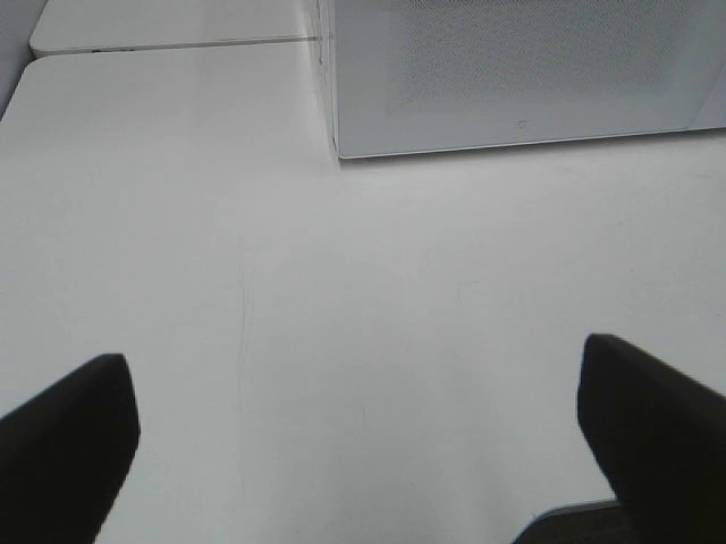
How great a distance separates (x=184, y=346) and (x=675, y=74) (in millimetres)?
483

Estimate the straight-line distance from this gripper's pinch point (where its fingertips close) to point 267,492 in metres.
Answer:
0.257

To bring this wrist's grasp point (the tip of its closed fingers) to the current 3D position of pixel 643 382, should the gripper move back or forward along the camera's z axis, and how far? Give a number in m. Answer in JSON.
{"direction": "back", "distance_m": 0.023}

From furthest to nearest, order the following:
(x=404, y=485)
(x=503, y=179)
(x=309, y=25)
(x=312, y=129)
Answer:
1. (x=309, y=25)
2. (x=312, y=129)
3. (x=503, y=179)
4. (x=404, y=485)

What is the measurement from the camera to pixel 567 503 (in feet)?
1.103

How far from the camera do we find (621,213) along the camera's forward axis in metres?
0.496

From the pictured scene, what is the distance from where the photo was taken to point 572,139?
56.4cm

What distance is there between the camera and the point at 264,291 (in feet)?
1.458

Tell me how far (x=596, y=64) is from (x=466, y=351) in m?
0.283

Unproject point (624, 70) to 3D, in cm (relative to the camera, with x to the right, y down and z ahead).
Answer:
(23.5, -15.7, 50.3)

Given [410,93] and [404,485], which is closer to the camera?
[404,485]

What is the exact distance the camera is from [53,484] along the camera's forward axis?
0.091 m

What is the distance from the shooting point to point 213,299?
0.440m

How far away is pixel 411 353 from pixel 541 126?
0.270m

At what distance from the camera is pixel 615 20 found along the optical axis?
0.467 m

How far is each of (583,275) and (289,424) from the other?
0.257 metres

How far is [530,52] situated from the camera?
479 mm

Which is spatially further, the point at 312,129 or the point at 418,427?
the point at 312,129

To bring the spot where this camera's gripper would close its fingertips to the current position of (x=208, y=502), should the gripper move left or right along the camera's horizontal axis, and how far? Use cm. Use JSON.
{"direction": "left", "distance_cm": 9.2}

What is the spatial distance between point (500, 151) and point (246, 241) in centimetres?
26.4

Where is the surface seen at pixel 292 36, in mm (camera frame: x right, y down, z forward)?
(-87, -266, 712)

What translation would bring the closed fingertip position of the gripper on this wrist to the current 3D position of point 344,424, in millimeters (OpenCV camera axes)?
(-11, 85, 250)

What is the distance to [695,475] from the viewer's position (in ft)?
0.279

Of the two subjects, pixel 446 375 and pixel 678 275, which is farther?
pixel 678 275

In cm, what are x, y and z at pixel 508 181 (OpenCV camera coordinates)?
(13.9, -6.1, 52.5)

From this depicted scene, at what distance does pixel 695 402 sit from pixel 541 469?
290 millimetres

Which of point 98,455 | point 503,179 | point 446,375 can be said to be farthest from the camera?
point 503,179
